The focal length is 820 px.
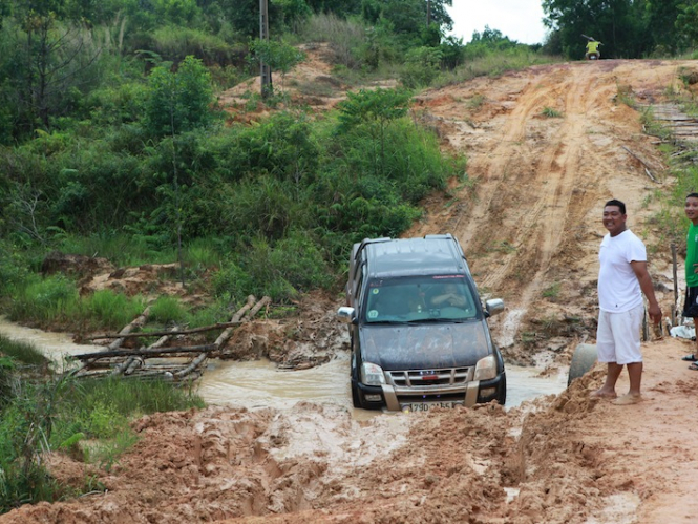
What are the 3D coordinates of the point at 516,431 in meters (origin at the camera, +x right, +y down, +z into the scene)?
(1.52, 1.53, 7.37)

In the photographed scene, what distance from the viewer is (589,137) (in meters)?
21.3

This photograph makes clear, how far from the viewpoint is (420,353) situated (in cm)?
882

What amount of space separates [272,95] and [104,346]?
14688 millimetres

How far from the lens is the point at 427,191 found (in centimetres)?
1904

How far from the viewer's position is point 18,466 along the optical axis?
20.2ft

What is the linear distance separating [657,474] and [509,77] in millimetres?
24213

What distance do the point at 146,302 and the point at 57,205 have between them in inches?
254

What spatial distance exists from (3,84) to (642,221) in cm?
1878

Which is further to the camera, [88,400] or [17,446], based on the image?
[88,400]

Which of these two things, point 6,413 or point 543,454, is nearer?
point 543,454

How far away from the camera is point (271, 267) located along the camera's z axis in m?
15.6

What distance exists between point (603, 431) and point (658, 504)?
1455 millimetres

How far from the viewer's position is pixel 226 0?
3346 centimetres

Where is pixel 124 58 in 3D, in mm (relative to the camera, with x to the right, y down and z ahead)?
(-8671, -7863, 31737)

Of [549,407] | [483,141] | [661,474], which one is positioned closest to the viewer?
[661,474]

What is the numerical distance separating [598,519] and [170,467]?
135 inches

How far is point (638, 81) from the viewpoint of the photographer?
2562 cm

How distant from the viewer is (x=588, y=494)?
5222 millimetres

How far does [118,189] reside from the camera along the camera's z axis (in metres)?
20.0

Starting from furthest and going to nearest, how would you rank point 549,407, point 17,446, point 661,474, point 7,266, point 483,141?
point 483,141
point 7,266
point 549,407
point 17,446
point 661,474

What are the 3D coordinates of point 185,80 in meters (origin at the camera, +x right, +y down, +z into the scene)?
(-4.21, -4.67, 21.12)

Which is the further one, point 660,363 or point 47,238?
point 47,238
